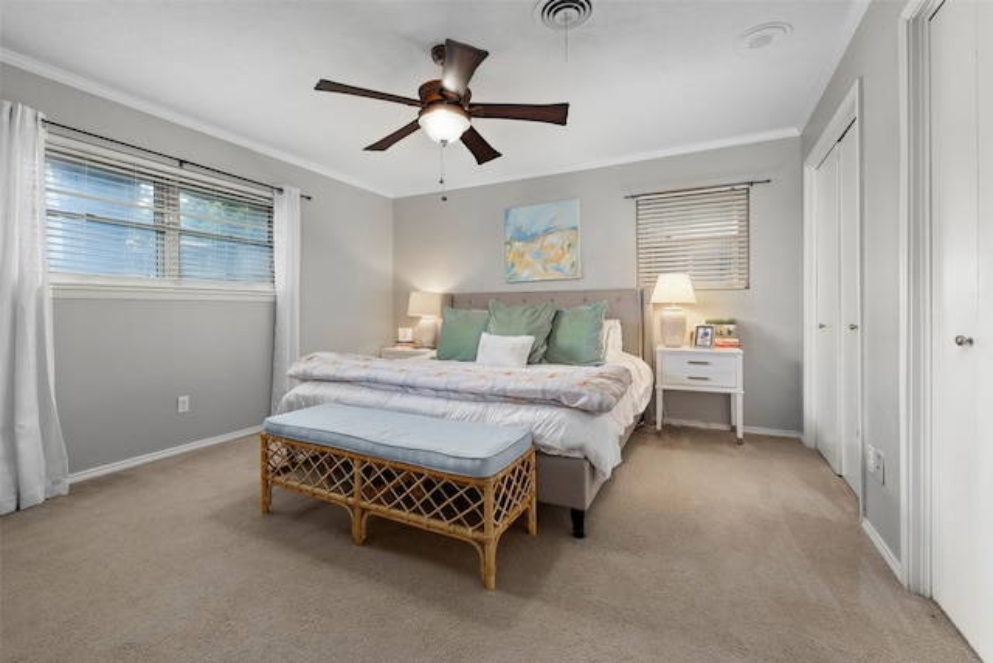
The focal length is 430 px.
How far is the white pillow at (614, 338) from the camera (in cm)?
368.6
